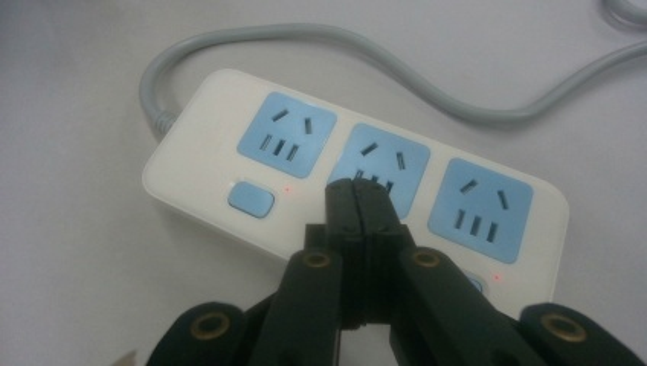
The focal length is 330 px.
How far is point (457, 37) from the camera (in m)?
0.196
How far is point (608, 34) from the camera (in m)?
0.192
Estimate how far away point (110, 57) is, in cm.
20.1
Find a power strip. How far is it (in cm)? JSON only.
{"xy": [261, 142], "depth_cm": 14.2}
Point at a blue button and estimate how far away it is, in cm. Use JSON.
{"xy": [251, 199], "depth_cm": 13.3}
